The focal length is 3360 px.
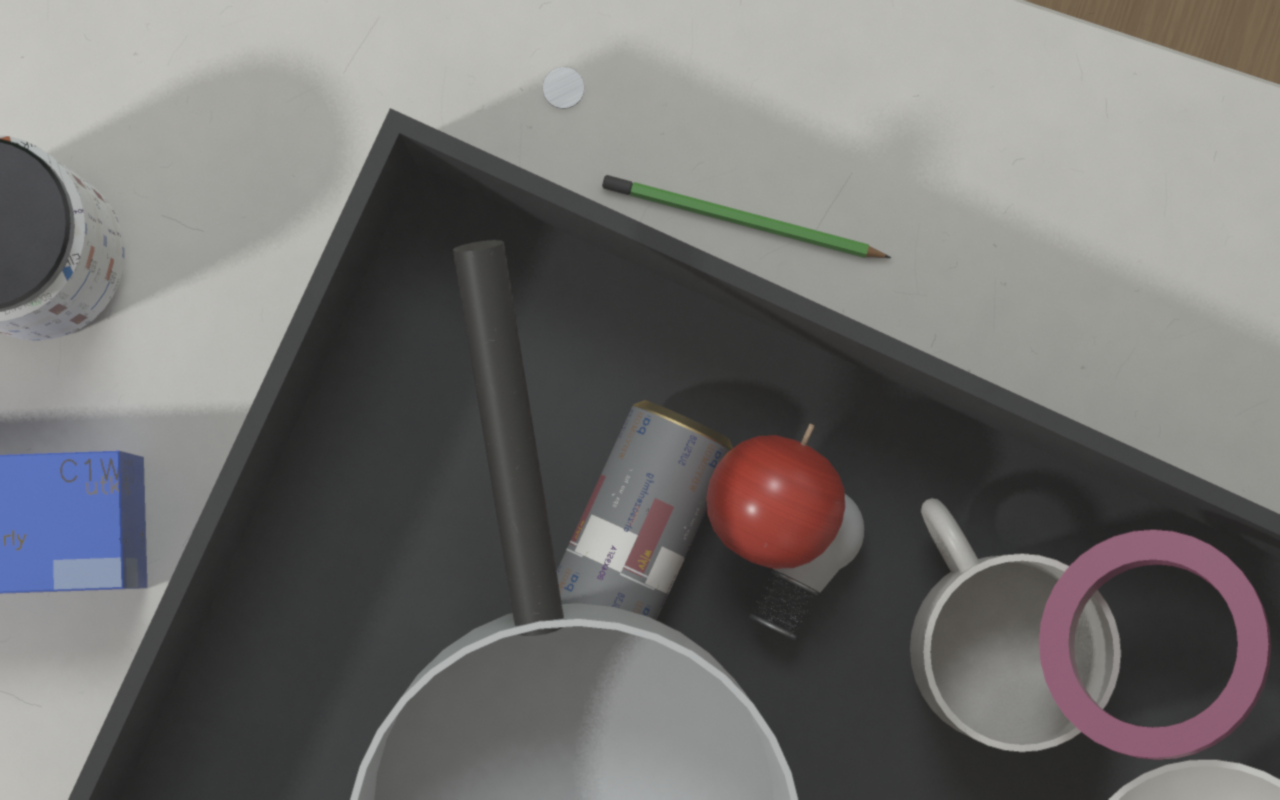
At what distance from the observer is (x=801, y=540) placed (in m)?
1.544

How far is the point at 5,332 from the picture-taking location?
5.227 ft

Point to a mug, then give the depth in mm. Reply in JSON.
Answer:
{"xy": [999, 644], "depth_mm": 1628}

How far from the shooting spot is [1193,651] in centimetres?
163.2

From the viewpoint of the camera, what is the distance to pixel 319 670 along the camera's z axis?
5.354ft

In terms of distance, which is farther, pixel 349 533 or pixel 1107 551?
pixel 349 533

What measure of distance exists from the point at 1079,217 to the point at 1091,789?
0.279 metres

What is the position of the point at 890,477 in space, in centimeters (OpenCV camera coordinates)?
(12.2, 3.8, 163.7)

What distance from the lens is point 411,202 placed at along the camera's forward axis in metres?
1.645

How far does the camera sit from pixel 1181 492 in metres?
1.530

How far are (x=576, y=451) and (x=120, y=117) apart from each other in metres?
0.278

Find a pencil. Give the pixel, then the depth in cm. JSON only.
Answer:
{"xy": [741, 217], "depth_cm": 164.0}

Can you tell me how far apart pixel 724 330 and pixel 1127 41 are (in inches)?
9.62

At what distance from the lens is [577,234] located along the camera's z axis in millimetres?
1623

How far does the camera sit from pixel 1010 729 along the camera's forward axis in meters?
1.626

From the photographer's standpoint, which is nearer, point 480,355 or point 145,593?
point 480,355

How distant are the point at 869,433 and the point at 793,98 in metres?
0.169

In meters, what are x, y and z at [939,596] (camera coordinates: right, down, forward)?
(0.139, 0.091, 1.563)
